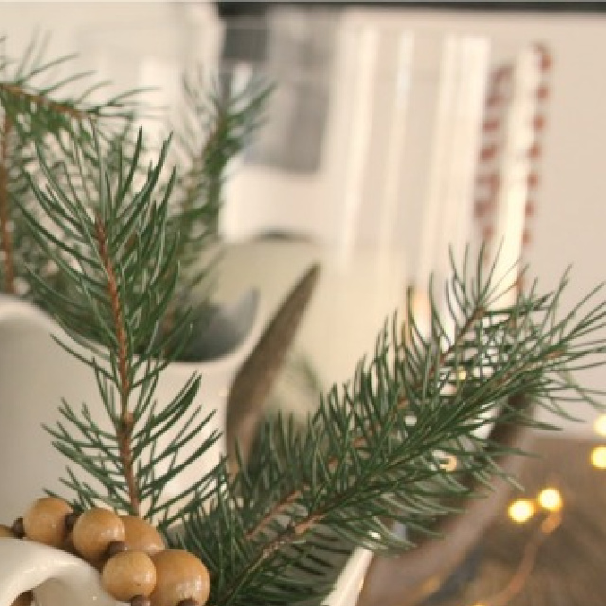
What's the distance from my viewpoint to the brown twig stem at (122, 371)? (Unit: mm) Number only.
560

